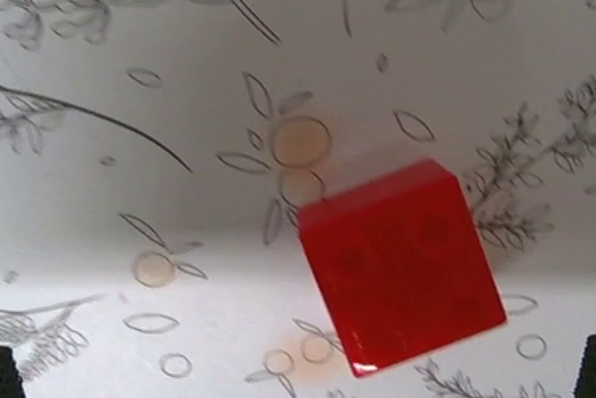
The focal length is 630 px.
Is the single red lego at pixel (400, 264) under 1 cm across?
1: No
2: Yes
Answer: 1
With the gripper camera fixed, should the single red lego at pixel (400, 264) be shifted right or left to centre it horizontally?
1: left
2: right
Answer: 1
